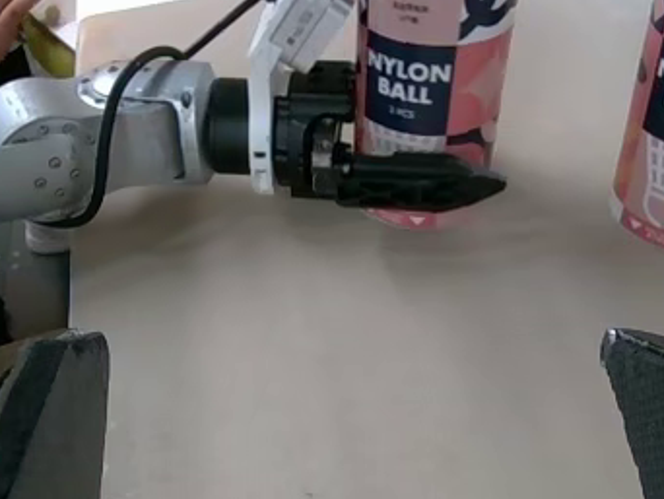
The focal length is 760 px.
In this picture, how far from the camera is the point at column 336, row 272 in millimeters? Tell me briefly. Roughly 361 mm from the viewpoint.
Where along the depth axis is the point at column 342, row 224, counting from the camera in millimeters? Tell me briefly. Somewhere near 388 mm.
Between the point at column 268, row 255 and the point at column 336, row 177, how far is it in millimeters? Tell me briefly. Best guess: 52 mm.
